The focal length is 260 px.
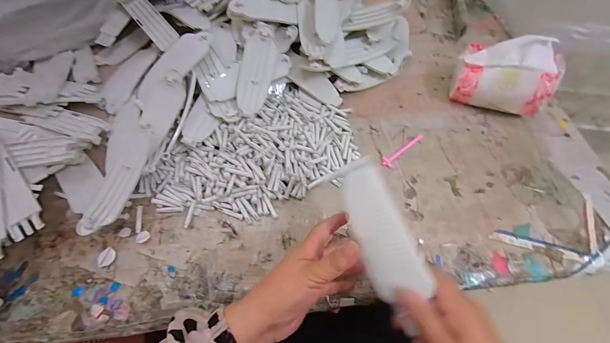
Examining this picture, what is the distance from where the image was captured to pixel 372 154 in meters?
0.425

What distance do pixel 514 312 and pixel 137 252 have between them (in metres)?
1.461

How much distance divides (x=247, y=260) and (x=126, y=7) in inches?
20.61

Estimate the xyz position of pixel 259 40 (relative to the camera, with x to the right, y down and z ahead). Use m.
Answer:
(-0.076, -0.221, 0.445)

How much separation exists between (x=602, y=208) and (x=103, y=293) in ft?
2.303

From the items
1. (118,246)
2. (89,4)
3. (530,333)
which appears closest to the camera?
(118,246)

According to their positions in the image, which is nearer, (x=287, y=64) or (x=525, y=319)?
(x=287, y=64)

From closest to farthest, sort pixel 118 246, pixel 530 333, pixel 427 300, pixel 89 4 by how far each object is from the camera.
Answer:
1. pixel 427 300
2. pixel 118 246
3. pixel 89 4
4. pixel 530 333

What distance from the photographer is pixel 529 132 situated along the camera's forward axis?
0.450 meters

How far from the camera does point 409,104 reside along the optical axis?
475 millimetres

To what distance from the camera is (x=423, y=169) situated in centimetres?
41.5

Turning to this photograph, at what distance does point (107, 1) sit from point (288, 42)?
401 millimetres

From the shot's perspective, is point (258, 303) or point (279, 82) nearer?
point (258, 303)

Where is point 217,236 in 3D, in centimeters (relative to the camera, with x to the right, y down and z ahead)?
(-12.2, 9.1, 36.8)

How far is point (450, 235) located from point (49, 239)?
0.555 metres

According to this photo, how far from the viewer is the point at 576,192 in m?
0.395

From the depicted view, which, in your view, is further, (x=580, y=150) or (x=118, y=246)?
(x=580, y=150)

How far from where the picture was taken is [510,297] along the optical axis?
1158 millimetres

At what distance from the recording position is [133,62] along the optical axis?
1.636ft

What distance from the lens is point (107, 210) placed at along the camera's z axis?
0.352 meters

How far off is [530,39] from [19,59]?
964mm

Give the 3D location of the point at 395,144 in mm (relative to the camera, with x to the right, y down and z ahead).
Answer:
(149, -45, 436)

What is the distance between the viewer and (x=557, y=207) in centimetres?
38.3
